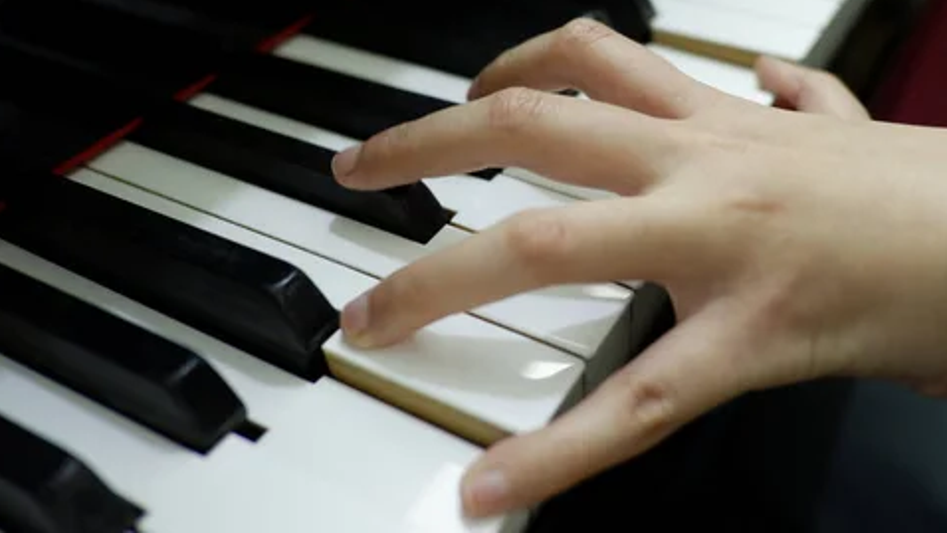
Depth estimate for the white piano key at (377, 254), please.
a. 13.5 centimetres
b. 29.6 centimetres
c. 6.1 centimetres
b
Say the depth of pixel (323, 339).
a. 27.3 centimetres
b. 50.1 centimetres
a
Estimate the camera's range to pixel (248, 197).
a. 18.8 centimetres
b. 88.2 centimetres
c. 52.7 centimetres
d. 31.5 centimetres
d
What depth does the camera see pixel (157, 417) at?
a. 51.5 centimetres
b. 25.9 centimetres
b
Estimate how far the white piano key at (377, 254) lies from pixel (248, 197) in the physical scene.
a. 6.4 centimetres
b. 4.0 centimetres
b
Pixel (323, 339) is how far from pixel (157, 417)?
a. 29.4 centimetres
b. 3.5 centimetres
c. 14.5 centimetres
d. 7.1 centimetres
b
